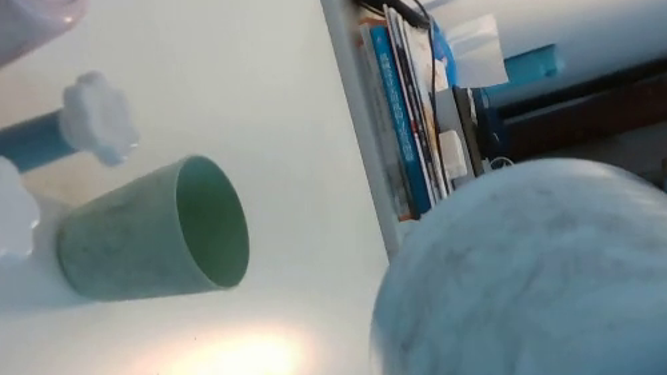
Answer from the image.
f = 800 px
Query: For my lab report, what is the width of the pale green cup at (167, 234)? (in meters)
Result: The pale green cup at (167, 234): about 0.064 m.
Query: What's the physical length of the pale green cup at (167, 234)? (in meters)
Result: It's 0.106 m long.
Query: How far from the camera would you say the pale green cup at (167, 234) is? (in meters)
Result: Roughly 0.409 m.
